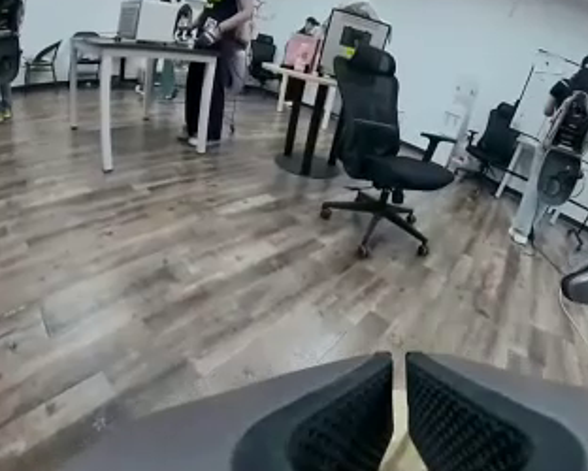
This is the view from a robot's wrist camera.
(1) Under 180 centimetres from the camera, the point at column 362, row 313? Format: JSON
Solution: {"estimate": true}
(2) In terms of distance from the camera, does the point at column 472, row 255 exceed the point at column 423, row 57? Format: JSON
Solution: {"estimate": false}
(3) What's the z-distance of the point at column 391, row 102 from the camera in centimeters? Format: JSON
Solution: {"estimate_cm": 159}
